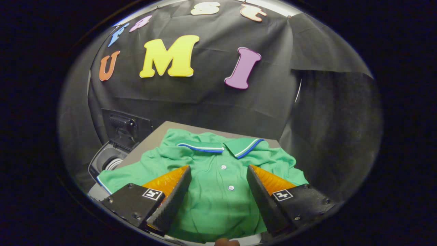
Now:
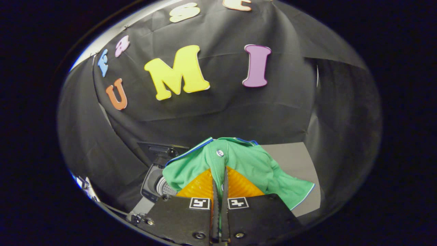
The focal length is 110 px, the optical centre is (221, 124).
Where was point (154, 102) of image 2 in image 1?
[135, 79]
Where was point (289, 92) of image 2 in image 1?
[268, 99]
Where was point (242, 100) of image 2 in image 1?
[218, 97]
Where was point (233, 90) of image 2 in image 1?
[213, 84]
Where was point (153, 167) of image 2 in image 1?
[108, 145]
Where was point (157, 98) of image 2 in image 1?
[140, 75]
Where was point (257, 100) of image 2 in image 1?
[233, 101]
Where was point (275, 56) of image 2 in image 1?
[263, 64]
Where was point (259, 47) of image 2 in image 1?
[252, 52]
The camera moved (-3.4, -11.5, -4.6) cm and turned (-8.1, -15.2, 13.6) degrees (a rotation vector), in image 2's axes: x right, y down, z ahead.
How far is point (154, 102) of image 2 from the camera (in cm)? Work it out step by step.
Match in image 1: (135, 79)
Lens distortion: too large to triangulate
Depth: about 64.1 cm
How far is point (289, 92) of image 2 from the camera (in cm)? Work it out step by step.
Match in image 1: (268, 99)
Lens distortion: too large to triangulate
Depth: about 54.6 cm
